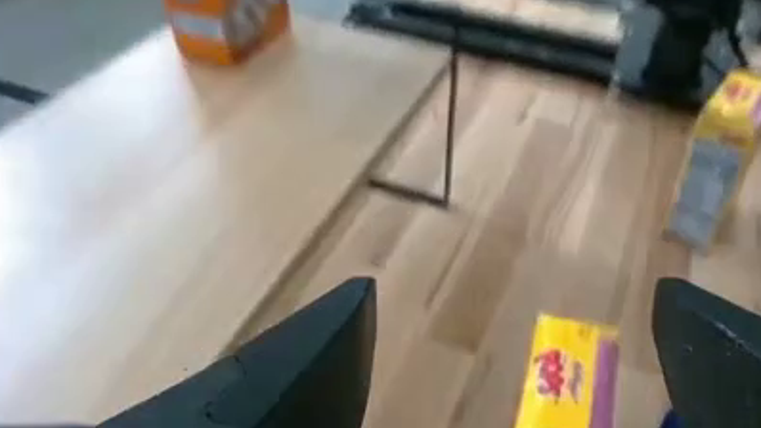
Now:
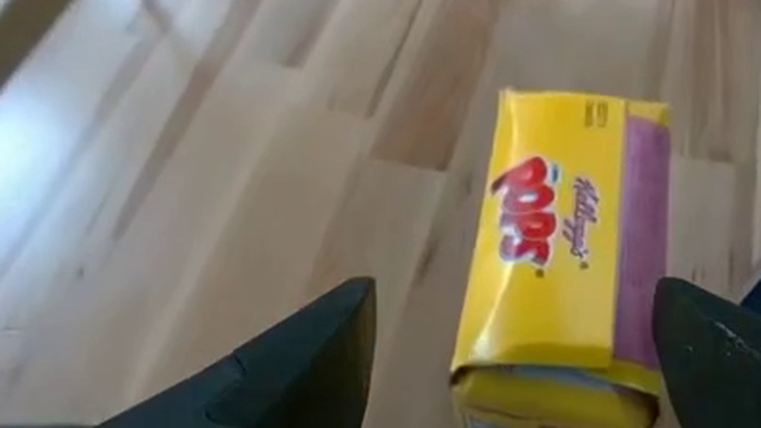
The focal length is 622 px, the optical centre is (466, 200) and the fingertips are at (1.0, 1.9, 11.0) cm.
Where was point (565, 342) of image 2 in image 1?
out of view
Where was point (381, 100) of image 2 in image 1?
[434, 299]
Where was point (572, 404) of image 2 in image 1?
out of view
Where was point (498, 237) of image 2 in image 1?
[536, 384]
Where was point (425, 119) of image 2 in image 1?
[464, 316]
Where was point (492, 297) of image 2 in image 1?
[534, 410]
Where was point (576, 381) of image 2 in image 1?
out of view
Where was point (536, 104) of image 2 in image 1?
[555, 322]
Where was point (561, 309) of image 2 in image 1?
[565, 419]
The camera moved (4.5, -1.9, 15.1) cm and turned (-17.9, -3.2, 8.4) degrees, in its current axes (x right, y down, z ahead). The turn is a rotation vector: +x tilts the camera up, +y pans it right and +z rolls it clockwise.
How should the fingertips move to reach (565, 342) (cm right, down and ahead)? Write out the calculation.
In image 1: out of view, so can't triangulate
Depth ~ 11.2 cm
Right of the camera = (x - centre x) * depth / focal length = (565 - 466) * 11.2 / 622 = 1.8 cm
Down from the camera = (y - centre y) * depth / focal length = (342 - 200) * 11.2 / 622 = 2.6 cm
Offset = (right, down, depth) - fingertips = (1.8, 2.6, 11.2) - (1.0, 1.9, 11.0) = (0.8, 0.7, 0.2) cm
Between the fingers? yes
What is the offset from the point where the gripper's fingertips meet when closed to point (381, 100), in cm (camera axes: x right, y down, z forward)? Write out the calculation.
In image 1: (434, 299)
Lens distortion: small
With the camera's turn undone = (434, 299) rotated by (17.9, 3.2, -8.4) degrees = (469, 105)
Disparity in x = 469 - 381 = 88 px
Pixels from centre = 469 - 466 = 3 px
Depth = (focal length * move right - pixels from centre * move ahead) / disparity = (622 * 4.5 - 3 * 15.1) / 88 = (2799 - 45.3) / 88 = 2753.7 / 88 = 31.3 cm
Right of the camera = (x - centre x) * depth / focal length = (381 - 466) * 31.3 / 622 = -4.3 cm
Down from the camera = (y - centre y) * depth / focal length = (100 - 200) * 31.3 / 622 = -5.0 cm
Offset = (right, down, depth) - fingertips = (-4.3, -5.0, 31.3) - (1.0, 1.9, 11.0) = (-5.3, -6.9, 20.3) cm
Between the fingers? no
